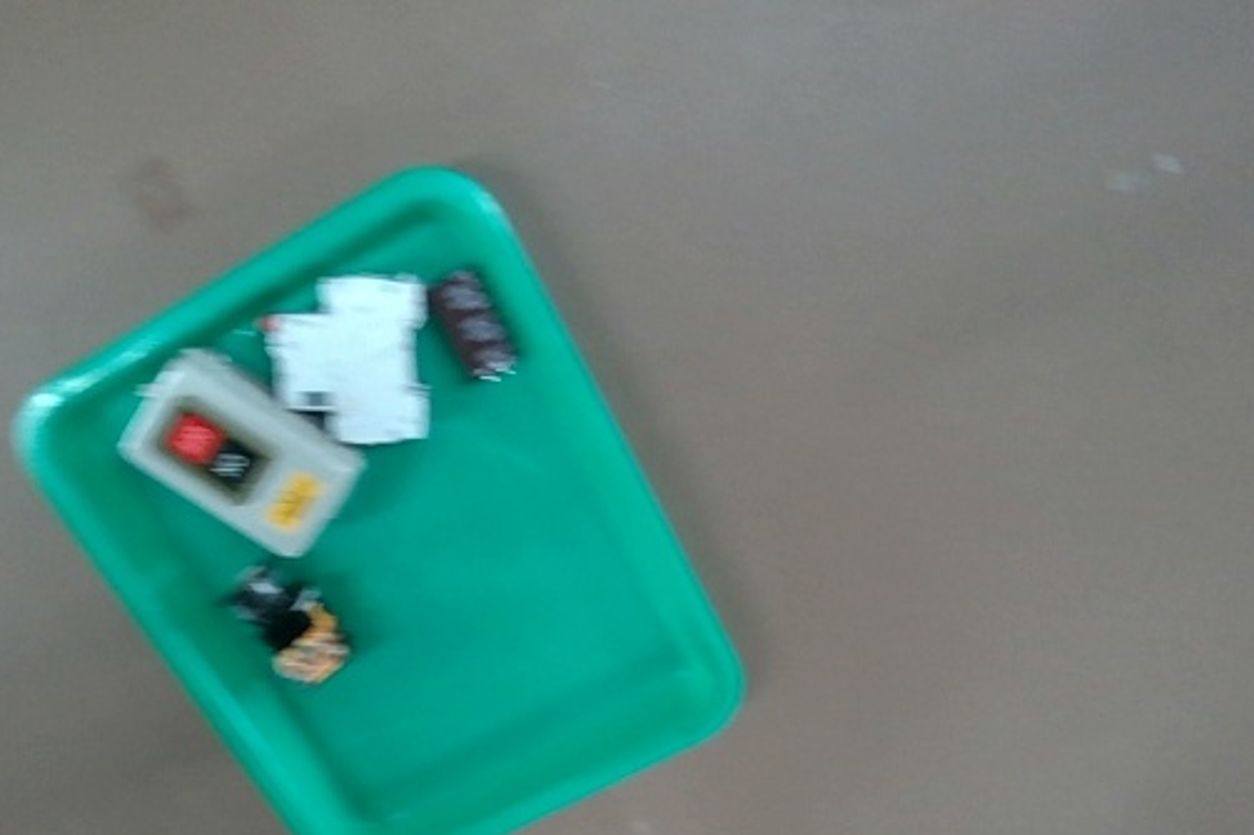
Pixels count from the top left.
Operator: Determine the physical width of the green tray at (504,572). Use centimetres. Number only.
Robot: 26
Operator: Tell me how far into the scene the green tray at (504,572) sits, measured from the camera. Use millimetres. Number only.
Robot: 521
